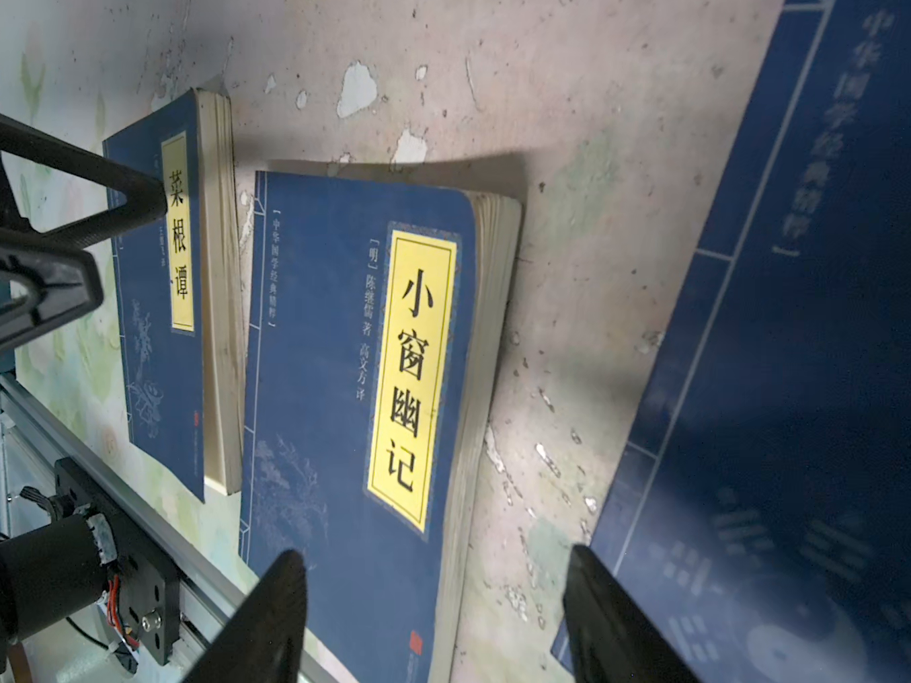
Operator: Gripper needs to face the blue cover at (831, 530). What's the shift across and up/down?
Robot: 87 millimetres to the right and 5 millimetres up in the gripper frame.
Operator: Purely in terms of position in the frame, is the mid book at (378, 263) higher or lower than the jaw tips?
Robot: In the frame, the mid book at (378, 263) appears higher than the jaw tips.
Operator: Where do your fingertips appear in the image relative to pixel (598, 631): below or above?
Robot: The fingertips appear above pixel (598, 631) in the image.
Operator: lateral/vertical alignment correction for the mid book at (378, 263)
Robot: Translate 15 millimetres to the left and 29 millimetres up.
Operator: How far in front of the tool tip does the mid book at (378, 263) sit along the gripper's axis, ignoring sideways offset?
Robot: 89 millimetres ahead.
